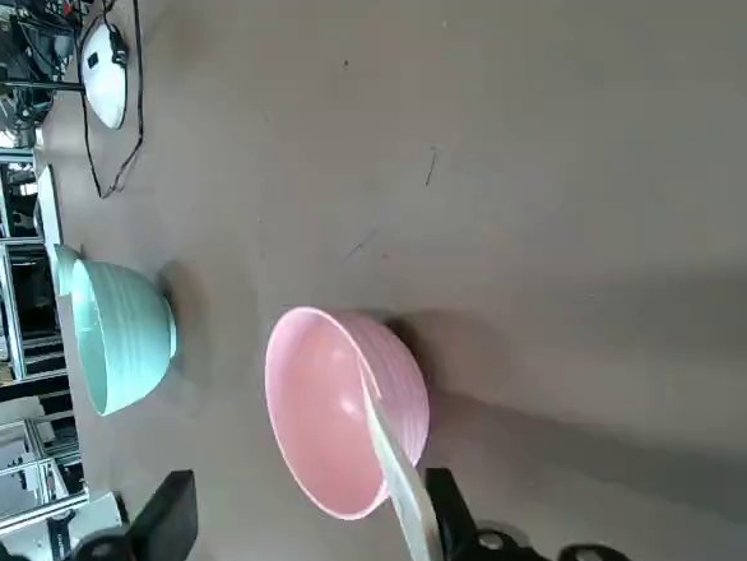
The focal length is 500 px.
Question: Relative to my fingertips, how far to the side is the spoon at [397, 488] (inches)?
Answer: 1.1 in to the right

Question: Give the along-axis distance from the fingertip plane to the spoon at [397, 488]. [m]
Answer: 0.014 m

